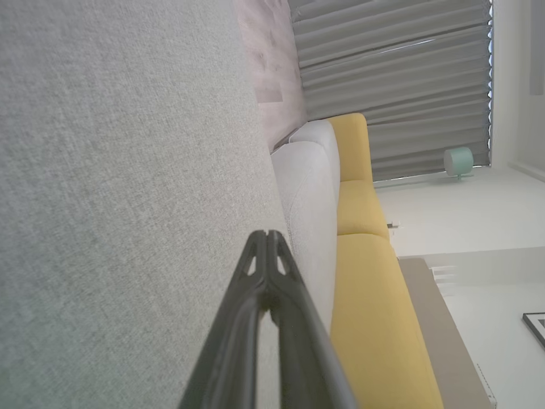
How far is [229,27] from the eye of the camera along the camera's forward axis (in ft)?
1.11

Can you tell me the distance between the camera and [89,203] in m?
0.13

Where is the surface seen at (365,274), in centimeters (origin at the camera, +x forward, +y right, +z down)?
(132.1, 44.6, 33.6)

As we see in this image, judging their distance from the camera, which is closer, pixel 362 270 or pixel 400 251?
pixel 362 270

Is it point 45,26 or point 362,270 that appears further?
point 362,270

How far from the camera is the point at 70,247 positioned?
116mm

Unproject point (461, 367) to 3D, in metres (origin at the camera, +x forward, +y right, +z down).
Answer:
(1.108, 0.783, 0.674)

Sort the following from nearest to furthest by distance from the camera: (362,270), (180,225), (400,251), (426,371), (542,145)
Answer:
1. (180,225)
2. (426,371)
3. (362,270)
4. (400,251)
5. (542,145)

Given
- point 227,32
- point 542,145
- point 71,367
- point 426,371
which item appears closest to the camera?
point 71,367

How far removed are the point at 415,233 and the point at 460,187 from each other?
116.2cm

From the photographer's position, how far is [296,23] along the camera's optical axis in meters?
3.24

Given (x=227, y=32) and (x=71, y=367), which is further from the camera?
(x=227, y=32)

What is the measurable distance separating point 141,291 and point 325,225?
930 millimetres

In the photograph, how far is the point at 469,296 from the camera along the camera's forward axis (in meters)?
1.80

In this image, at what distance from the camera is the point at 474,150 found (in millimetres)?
3292

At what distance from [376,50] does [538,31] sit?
4.823 feet

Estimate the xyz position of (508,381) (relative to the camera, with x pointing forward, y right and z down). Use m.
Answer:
(1.237, 1.115, 0.832)

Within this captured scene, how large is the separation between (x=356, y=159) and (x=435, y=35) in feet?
5.39

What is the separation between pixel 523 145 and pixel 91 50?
4.10 meters

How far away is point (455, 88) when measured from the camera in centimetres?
311.3

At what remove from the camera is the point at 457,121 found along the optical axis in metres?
3.23

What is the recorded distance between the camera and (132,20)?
16.8 centimetres

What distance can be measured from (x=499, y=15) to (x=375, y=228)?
109.65 inches
